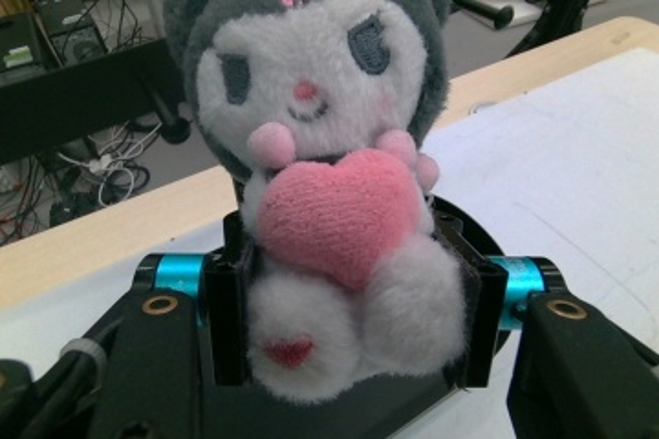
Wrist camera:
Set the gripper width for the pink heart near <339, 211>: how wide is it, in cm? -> About 2.9 cm.
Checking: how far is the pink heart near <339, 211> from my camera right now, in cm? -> About 7.3 cm.
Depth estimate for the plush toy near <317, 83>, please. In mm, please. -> About 81 mm.
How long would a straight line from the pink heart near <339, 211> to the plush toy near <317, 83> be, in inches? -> About 1.1 in.
